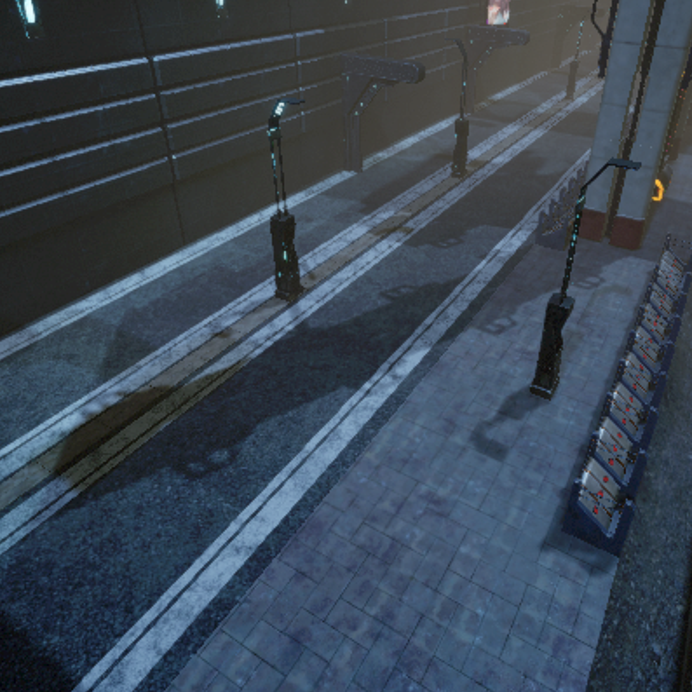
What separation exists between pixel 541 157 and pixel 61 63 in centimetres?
2004

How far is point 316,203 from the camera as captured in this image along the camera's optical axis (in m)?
21.5

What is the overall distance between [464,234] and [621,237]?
17.5 ft

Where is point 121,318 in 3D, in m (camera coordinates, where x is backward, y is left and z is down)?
(-15.85, 5.84, -0.88)

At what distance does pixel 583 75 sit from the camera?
40216 millimetres

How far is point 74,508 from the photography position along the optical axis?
11.2m

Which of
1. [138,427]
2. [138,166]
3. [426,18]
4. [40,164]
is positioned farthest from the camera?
[426,18]

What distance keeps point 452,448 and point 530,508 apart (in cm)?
192

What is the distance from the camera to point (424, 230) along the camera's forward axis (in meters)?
19.3

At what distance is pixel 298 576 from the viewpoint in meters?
9.85

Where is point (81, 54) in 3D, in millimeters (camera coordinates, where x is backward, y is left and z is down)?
(-13953, 6512, -7287)

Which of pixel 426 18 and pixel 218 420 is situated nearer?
pixel 218 420

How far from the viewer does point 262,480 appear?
37.3 ft

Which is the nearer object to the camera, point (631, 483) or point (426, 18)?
point (631, 483)

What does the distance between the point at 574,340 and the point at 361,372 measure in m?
5.62

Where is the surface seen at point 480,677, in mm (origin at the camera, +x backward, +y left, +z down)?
(-8444, -1960, 4572)

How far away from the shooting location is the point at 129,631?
9444 millimetres

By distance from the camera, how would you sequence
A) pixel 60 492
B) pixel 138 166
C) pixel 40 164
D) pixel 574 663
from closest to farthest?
1. pixel 574 663
2. pixel 60 492
3. pixel 40 164
4. pixel 138 166

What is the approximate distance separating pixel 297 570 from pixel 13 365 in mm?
8958

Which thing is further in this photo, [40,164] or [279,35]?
[279,35]

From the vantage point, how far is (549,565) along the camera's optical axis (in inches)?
376

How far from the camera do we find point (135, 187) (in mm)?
16387

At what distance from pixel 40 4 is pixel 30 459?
9.99m
